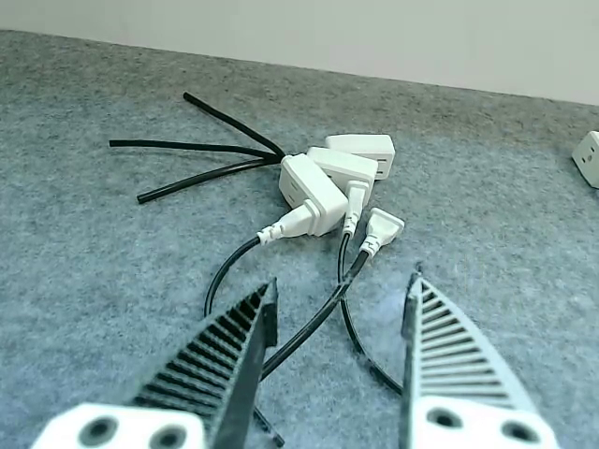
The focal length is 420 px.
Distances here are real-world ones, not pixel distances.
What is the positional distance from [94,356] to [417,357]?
0.510 feet

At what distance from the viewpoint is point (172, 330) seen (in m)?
0.20

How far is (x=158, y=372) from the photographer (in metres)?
0.09

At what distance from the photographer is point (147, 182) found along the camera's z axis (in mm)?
271

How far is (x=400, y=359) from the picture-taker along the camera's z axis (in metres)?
0.21

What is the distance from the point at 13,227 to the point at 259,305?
184mm

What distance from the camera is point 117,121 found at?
1.023 feet

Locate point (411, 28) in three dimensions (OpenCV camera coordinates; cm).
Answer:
(10.6, -18.7, 40.2)

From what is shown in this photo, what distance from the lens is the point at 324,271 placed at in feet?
0.80

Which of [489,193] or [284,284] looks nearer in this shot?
[284,284]

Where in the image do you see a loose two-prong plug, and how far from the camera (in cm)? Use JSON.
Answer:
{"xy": [382, 224], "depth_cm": 26.1}

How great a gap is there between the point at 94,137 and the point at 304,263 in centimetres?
17.4

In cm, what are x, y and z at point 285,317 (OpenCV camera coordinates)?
(-0.7, 4.8, 21.8)

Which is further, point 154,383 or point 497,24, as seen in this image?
point 497,24

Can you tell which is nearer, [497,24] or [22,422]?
[22,422]

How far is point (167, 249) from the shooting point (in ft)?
0.78

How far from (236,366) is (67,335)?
0.14 m

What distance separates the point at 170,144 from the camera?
29.5cm
